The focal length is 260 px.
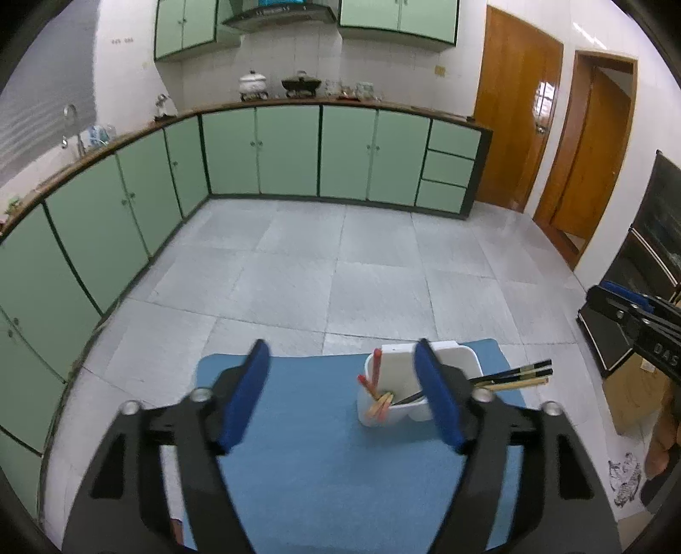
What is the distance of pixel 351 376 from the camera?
41.1 centimetres

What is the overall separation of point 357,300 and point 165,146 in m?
1.539

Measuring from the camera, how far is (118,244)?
1.002 meters

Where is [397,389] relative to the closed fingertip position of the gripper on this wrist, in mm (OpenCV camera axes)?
(75, 113, 195)

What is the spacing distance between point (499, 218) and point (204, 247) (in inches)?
97.31

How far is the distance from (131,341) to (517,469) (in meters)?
1.457

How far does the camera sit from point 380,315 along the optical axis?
46.74 inches

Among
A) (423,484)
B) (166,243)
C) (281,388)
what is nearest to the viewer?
(423,484)

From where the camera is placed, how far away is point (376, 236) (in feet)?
5.452

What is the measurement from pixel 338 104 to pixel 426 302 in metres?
1.352

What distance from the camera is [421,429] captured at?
1.130 feet

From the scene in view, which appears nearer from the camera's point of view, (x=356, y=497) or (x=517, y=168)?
(x=356, y=497)

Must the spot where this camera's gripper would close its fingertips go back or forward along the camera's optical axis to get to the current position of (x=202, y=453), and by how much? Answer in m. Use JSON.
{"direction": "back", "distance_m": 0.079}

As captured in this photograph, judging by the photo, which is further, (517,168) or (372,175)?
(517,168)

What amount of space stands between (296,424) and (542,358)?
128.9cm

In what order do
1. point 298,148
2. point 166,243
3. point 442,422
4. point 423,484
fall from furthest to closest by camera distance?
point 298,148
point 166,243
point 423,484
point 442,422

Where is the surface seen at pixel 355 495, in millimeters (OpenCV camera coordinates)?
(18, 295, 267)

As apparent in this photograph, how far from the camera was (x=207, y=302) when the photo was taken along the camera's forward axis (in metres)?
1.156

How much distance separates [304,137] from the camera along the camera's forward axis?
1.619m

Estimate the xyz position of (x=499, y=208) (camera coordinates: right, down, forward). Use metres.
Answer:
(1.631, -0.735, 2.299)

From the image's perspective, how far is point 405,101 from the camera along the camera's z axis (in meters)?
1.790

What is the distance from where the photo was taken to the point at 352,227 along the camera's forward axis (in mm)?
1721

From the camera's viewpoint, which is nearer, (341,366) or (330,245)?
(341,366)

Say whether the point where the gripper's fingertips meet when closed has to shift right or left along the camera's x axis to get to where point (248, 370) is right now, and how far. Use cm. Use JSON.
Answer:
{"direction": "left", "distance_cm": 3.7}

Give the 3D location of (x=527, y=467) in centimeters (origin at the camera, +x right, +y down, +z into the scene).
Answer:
(6.1, 6.2, 5.2)

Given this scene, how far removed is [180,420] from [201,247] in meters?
1.668

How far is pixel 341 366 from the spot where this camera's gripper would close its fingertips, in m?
0.314
